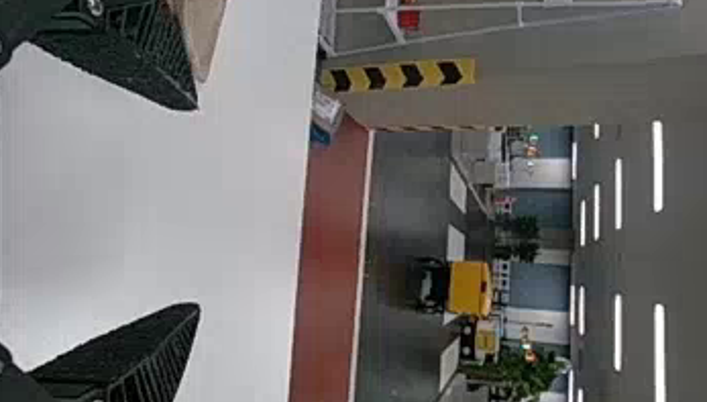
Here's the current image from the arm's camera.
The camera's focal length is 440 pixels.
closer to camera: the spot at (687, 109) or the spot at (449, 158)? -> The spot at (687, 109), it seems.
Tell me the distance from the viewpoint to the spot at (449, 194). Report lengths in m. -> Close to 6.56 metres.
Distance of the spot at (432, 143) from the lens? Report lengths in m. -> Maybe 5.35 metres.
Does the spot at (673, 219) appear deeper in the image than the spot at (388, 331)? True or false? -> True.
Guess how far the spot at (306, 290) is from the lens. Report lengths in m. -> I'd say 2.28 metres.
